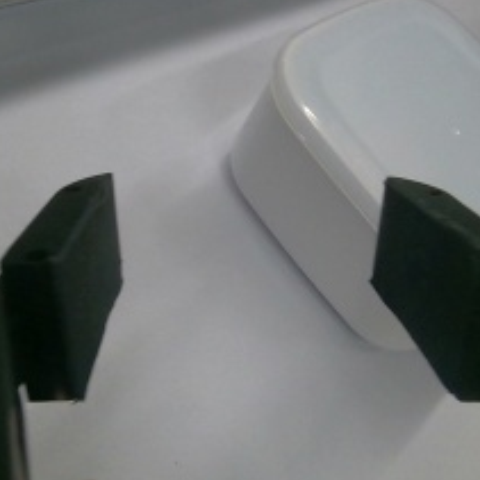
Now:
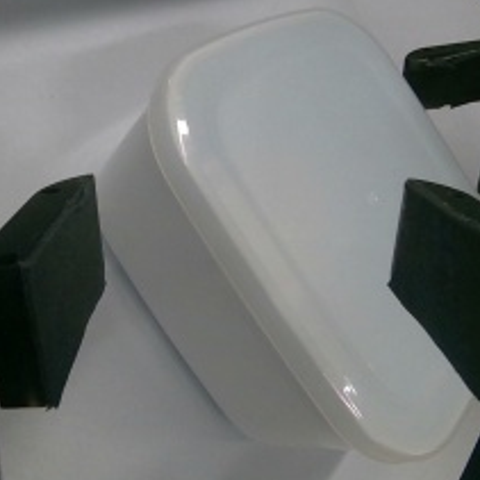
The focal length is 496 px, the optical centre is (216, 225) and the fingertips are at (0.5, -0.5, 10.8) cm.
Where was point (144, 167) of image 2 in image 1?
[270, 120]
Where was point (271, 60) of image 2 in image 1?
[361, 35]
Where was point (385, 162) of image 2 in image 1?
[467, 107]
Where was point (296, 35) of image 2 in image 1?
[380, 15]
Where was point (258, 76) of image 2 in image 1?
[351, 48]
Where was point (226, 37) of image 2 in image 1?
[324, 22]
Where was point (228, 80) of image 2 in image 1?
[328, 53]
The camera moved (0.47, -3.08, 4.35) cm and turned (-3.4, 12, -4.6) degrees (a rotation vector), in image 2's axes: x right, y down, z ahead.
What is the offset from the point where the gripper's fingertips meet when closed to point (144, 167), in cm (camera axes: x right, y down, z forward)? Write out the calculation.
Same point in image 1: (270, 120)
Lens distortion: small
Without the rotation = (270, 120) rotated by (3.4, -12, 4.6) degrees = (175, 90)
Shift in y = 90 − 167 = -77 px
Pixels from centre = 90 − 225 = -135 px
Depth = (focal length × move down − pixels from centre × move ahead) ÷ shift = (496 × (-3.08) − (-135) × 4.35) ÷ (-77) = (-1527.68 − (-587.25)) ÷ (-77) = -940.43 ÷ (-77) = 12.2 cm
Right of the camera = (x − centre x) × depth ÷ focal length = (144 − 216) × 12.2 ÷ 496 = -1.8 cm
Down from the camera = (y − centre y) × depth ÷ focal length = (167 − 225) × 12.2 ÷ 496 = -1.4 cm
From the fingertips = (right, down, depth) − fingertips = (-1.8, -1.4, 12.2) − (0.5, -0.5, 10.8) = (-2.3, -0.9, 1.4) cm
Is that point where the fingertips would close? no
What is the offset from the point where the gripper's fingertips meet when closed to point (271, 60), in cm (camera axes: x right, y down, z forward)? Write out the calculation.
Same point in image 1: (361, 35)
Lens distortion: small
Without the rotation = (361, 35) rotated by (3.4, -12, 4.6) degrees = (271, 17)
Shift in y = 17 − 60 = -43 px
Pixels from centre = 17 − 225 = -208 px
Depth = (focal length × move down − pixels from centre × move ahead) ÷ shift = (496 × (-3.08) − (-208) × 4.35) ÷ (-43) = (-1527.68 − (-904.8)) ÷ (-43) = -622.88 ÷ (-43) = 14.5 cm
Right of the camera = (x − centre x) × depth ÷ focal length = (271 − 216) × 14.5 ÷ 496 = 1.6 cm
Down from the camera = (y − centre y) × depth ÷ focal length = (60 − 225) × 14.5 ÷ 496 = -4.8 cm
From the fingertips = (right, down, depth) − fingertips = (1.6, -4.8, 14.5) − (0.5, -0.5, 10.8) = (1.1, -4.3, 3.7) cm
Is that point where the fingertips would close? no
